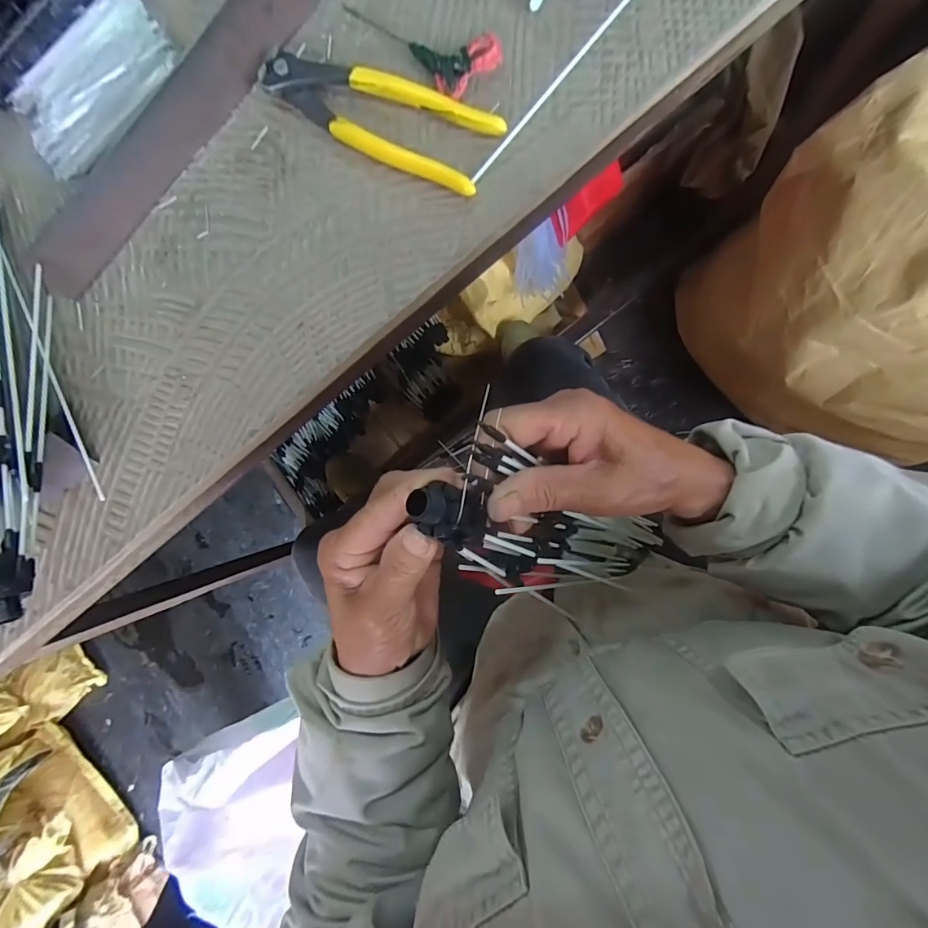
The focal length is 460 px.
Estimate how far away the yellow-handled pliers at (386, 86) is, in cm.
29.1
